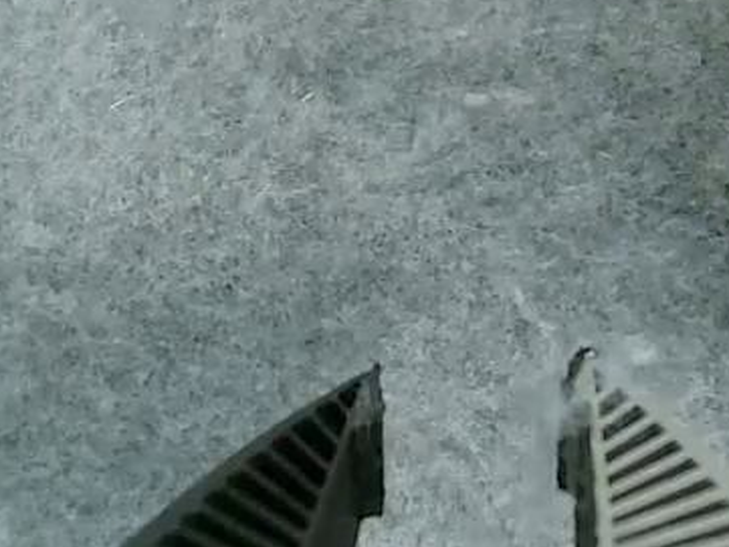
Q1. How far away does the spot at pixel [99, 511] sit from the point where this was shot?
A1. 7.5 in.

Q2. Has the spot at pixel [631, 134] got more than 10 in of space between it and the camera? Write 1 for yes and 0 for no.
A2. 0

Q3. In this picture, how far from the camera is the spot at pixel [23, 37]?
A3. 8.5 in.

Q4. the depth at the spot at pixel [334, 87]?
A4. 8.0 in.

